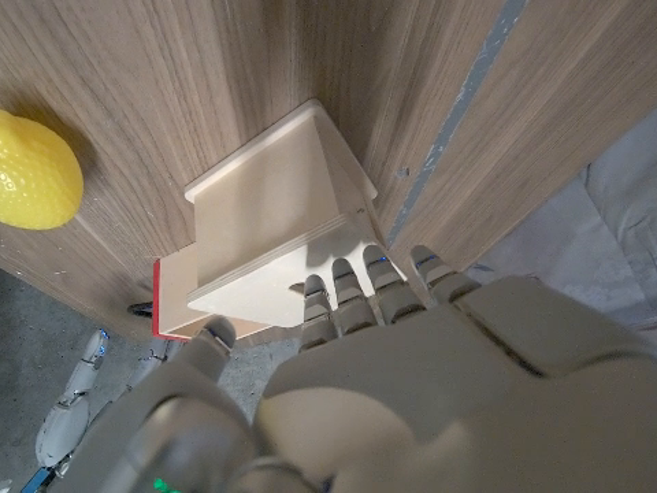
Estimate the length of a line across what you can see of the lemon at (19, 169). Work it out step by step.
True size ~ 6.1 cm
Edges: (2, 222), (36, 122)
Apparent size = sqrt((36 - 2)**2 + (222 - 122)**2) = 106 px
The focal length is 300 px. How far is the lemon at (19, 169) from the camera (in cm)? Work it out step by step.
Depth = focal length * true size / apparent size = 300 * 6.1 / 106 = 17.3 cm
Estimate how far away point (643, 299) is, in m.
0.36
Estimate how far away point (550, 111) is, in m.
0.30
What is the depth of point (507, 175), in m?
0.38
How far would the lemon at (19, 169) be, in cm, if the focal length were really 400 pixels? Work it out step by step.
Depth = focal length * true size / apparent size = 400 * 6.1 / 106 = 23.0 cm
